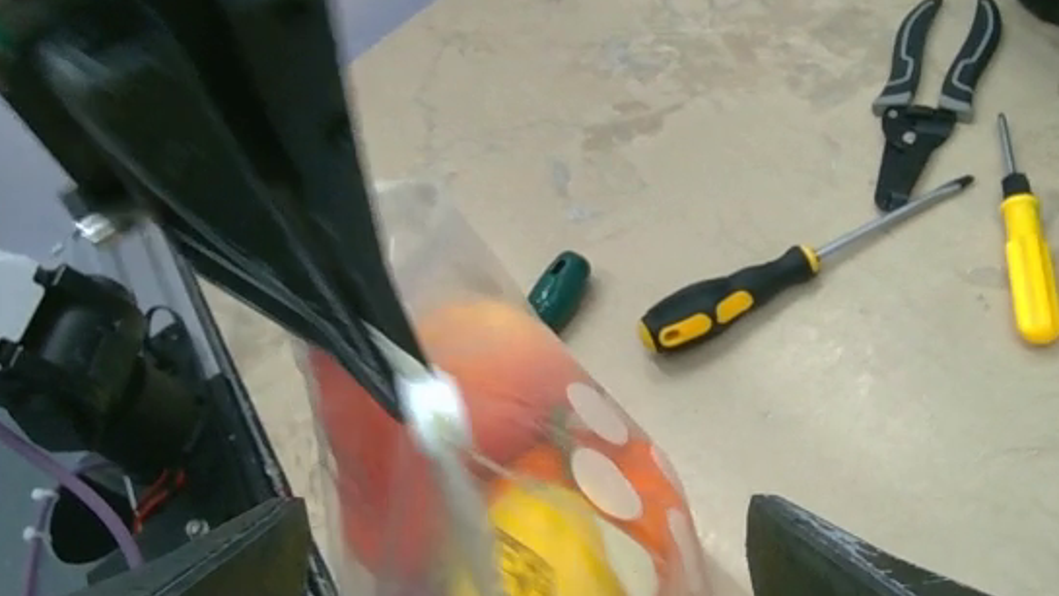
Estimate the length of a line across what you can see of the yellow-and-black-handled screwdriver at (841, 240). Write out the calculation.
True size ≈ 20.1 cm
Edges: (643, 340), (969, 177)
Size in the image = sqrt((969 - 643)^2 + (340 - 177)^2) = 364 px
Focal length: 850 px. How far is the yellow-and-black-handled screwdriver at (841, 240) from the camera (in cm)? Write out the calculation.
Depth = focal length * true size / size in the image = 850 * 20.1 / 364 = 46.9 cm
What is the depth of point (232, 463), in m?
0.536
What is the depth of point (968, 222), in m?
0.449
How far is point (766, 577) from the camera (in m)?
0.132
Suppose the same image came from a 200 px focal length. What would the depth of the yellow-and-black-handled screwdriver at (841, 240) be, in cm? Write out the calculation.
Depth = focal length * true size / size in the image = 200 * 20.1 / 364 = 11.0 cm
